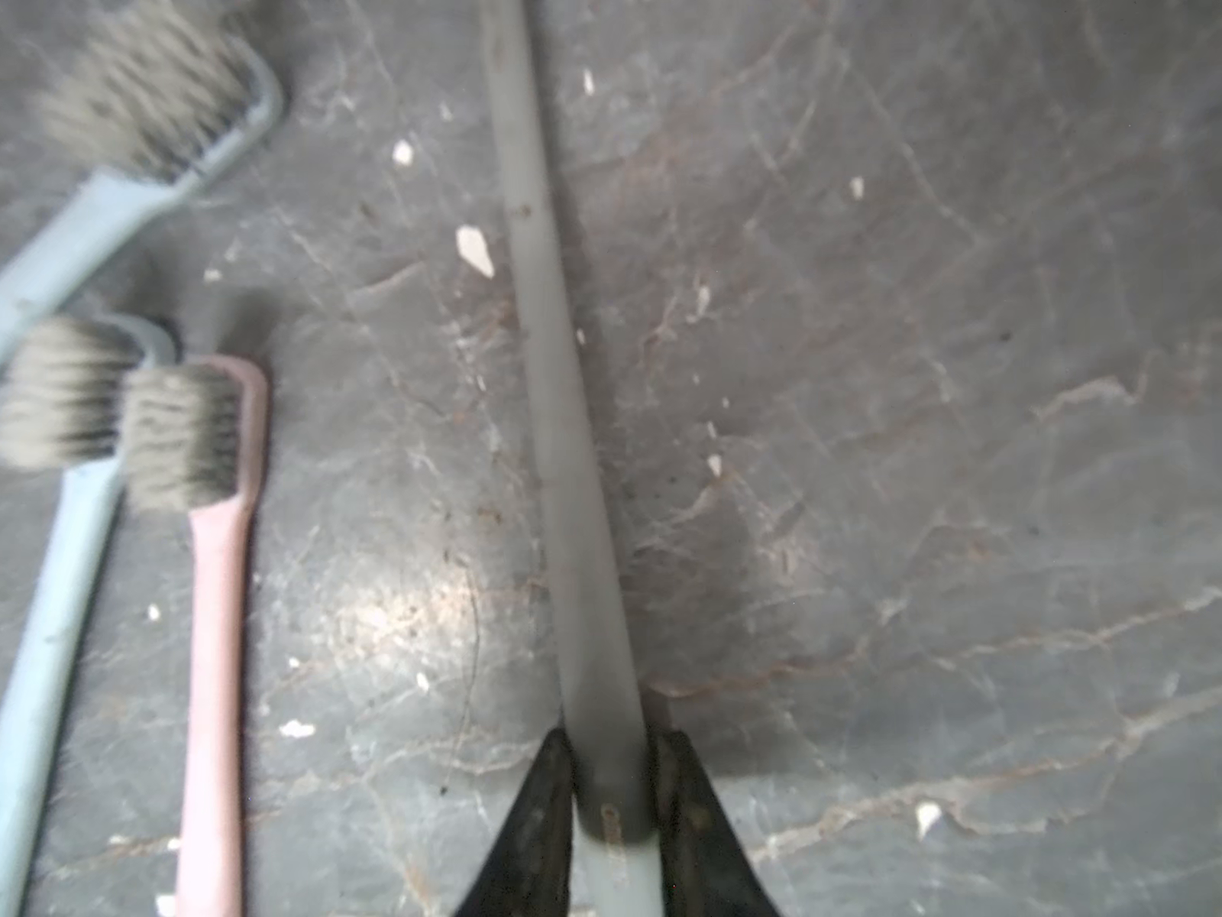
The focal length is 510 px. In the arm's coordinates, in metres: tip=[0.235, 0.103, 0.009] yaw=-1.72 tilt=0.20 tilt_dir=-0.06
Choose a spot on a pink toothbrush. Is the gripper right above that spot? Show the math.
Pink toothbrush: at (194, 418)
Going straight down, the gripper lands at: (626, 752)
Gap right in the image ≈ -0.059 m
Gap up in the image ≈ 0.060 m
Image right, in the arm's axes = (cos(yaw), sin(yaw)) = (cos(-1.72), sin(-1.72)) = (-0.149, -0.989)
Image up, in the arm's axes = (-sin(yaw), cos(yaw)) = (0.989, -0.149)
Move = gap right × image right + gap up × image up = -0.059 × (-0.149, -0.989) + 0.060 × (0.989, -0.149) = (0.068, 0.049) m
Goal = tip + move = (0.235, 0.103) + (0.068, 0.049) = (0.303, 0.152) m
Length of the move = √(0.068² + 0.049²) = 0.084 m
Lined up (within 0.02 m)? 0.084 ≥ 0.02, so no
